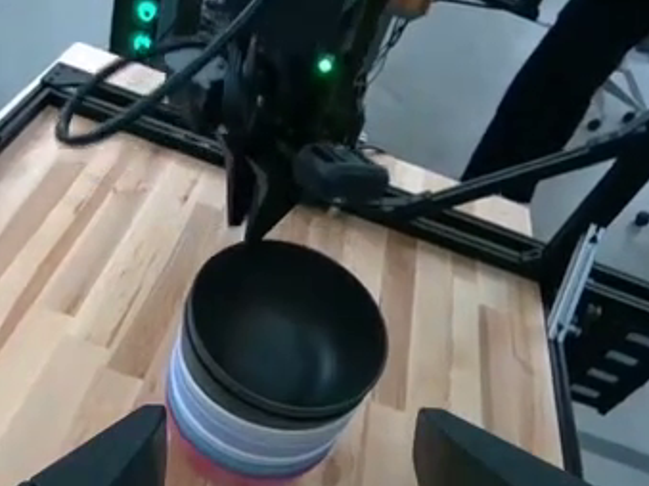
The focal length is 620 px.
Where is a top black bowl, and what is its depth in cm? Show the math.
Location: (286, 328)
Endpoints: (193, 283), (378, 375)
Apparent span = √((378 - 193)² + (375 - 283)²) = 207 px
Real span ≈ 13.9 cm
Distance = focal length × real span / apparent span = 620 × 13.9 / 207 = 41.6 cm
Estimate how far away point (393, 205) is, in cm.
86.3
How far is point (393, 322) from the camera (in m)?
0.753
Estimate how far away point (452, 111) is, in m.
2.960
